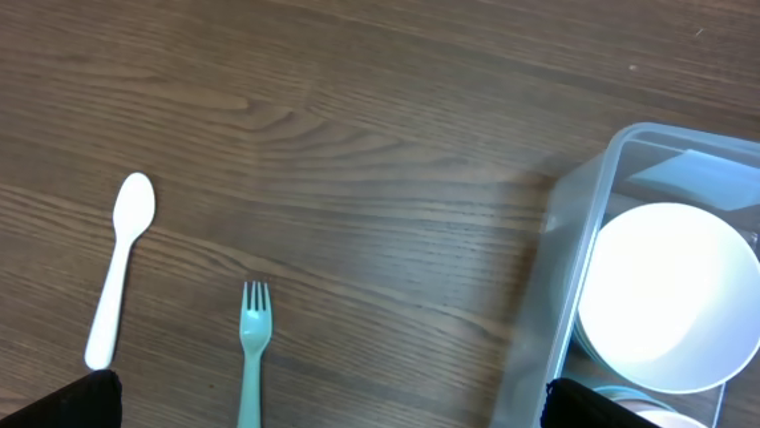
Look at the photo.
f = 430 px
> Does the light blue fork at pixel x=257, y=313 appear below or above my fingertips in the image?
The light blue fork at pixel x=257, y=313 appears above the fingertips in the image.
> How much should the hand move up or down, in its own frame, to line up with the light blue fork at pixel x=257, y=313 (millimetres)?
Go 128 mm down.
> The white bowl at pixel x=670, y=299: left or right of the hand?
Pretty sure it's right.
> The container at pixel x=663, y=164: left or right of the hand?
Pretty sure it's right.
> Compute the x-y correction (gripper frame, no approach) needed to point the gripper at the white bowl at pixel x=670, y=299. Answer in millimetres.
Move the gripper 240 mm right and 101 mm down.
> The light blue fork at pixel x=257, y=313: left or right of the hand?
Pretty sure it's left.
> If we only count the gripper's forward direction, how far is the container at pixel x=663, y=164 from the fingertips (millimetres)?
I'd say 200 mm.
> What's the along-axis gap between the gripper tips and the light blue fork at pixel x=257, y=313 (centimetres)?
Estimated 20.9 cm.
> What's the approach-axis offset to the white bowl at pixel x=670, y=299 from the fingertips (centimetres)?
Around 18.7 cm to go.
